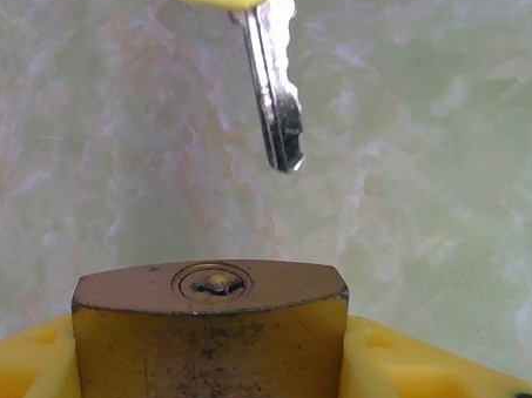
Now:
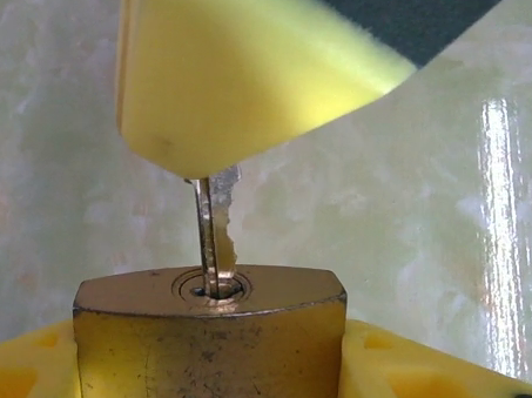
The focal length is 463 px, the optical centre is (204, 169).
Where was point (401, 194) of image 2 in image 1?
[491, 230]
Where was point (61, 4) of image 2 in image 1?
[129, 129]
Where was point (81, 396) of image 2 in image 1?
moved
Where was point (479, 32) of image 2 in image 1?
[526, 45]
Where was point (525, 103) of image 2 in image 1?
out of view
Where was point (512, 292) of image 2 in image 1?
out of view
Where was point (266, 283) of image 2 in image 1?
on the gripper
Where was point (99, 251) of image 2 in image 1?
hidden
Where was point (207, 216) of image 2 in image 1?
moved
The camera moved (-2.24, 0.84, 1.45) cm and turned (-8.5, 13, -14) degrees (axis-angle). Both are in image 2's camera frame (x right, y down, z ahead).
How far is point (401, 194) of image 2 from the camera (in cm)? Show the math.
Same point in image 1: (491, 230)
Lens distortion: small
Corrected for the turn = (491, 230) rotated by (8.5, -13, 14) degrees = (347, 207)
Shift in x = 347 - 401 = -54 px
Pixels from centre = 347 - 204 = 143 px
Depth = (focal length · move right - pixels from centre · move ahead) / shift = (463 · (-2.24) - 143 · 1.45) / (-54) = (-1037.12 - 207.35) / (-54) = -1244.47 / (-54) = 23.0 cm
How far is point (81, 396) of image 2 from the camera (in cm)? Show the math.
Same point in image 1: it moved, so can't triangulate
Estimated depth ≈ 7.7 cm
